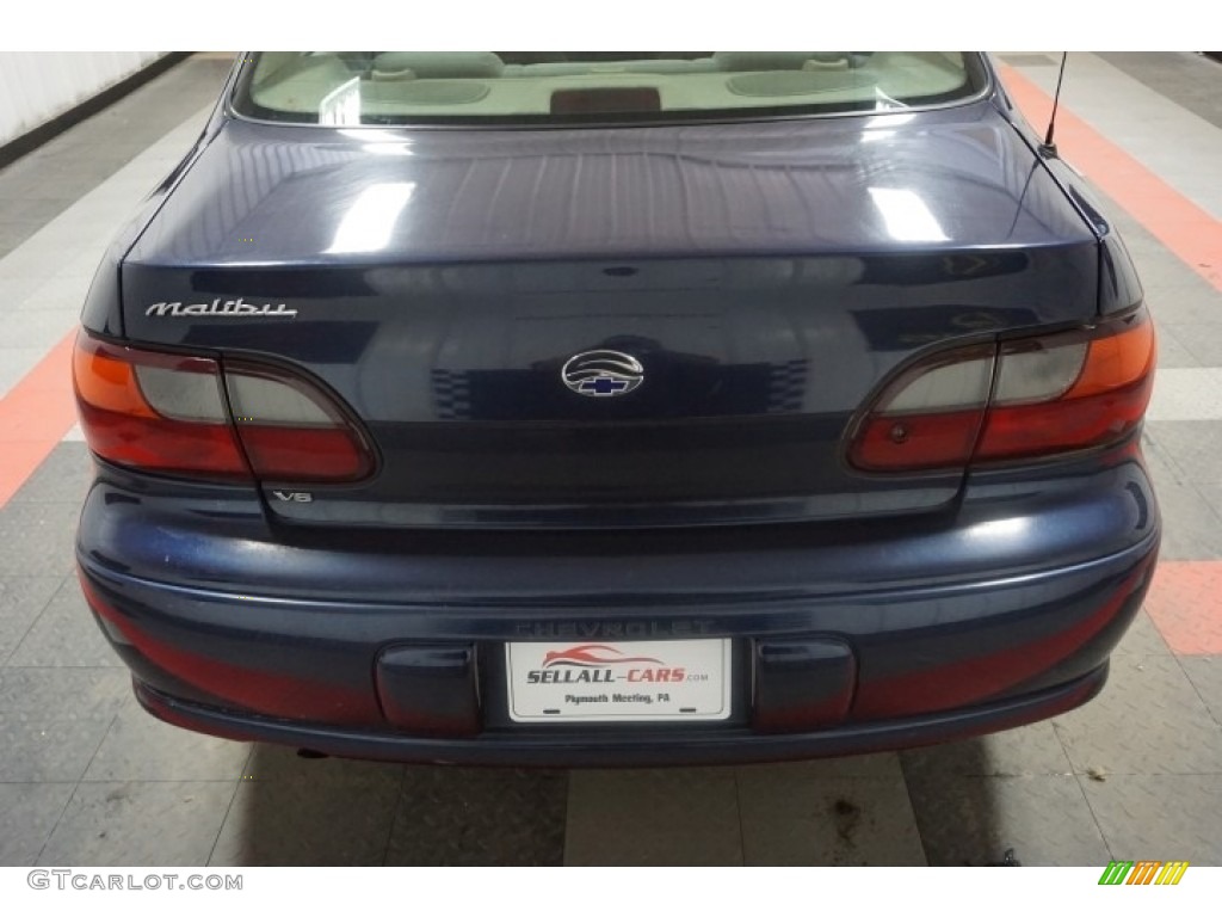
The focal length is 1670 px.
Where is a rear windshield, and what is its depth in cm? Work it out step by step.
Position in the image: (594, 82)
Opposite edges: (240, 88), (979, 82)
Span in the image = sqrt((979 - 240)^2 + (88 - 82)^2) = 739 px
Physical span ≈ 135.1 cm
Distance from the camera = focal length * physical span / span in the image = 1670 * 135.1 / 739 = 305.3 cm
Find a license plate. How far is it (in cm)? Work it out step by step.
Position in the image: (618, 681)
Opposite edges: (511, 683), (728, 678)
Span in the image = sqrt((728 - 511)^2 + (683 - 678)^2) = 217 px
Physical span ≈ 31.9 cm
Distance from the camera = focal length * physical span / span in the image = 1670 * 31.9 / 217 = 245.5 cm
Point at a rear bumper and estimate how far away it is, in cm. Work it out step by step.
Position in the image: (481, 594)
Opposite edges: (107, 629), (1134, 608)
Span in the image = sqrt((1134 - 107)^2 + (629 - 608)^2) = 1027 px
Physical span ≈ 150.1 cm
Distance from the camera = focal length * physical span / span in the image = 1670 * 150.1 / 1027 = 244.1 cm
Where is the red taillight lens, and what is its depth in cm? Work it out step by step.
Position in the image: (1013, 401)
Opposite edges: (850, 445), (1153, 364)
Span in the image = sqrt((1153 - 850)^2 + (445 - 364)^2) = 314 px
Physical span ≈ 45.5 cm
Distance from the camera = focal length * physical span / span in the image = 1670 * 45.5 / 314 = 242.0 cm
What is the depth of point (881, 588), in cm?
238.8
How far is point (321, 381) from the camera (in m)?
2.369
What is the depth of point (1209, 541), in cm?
376.9
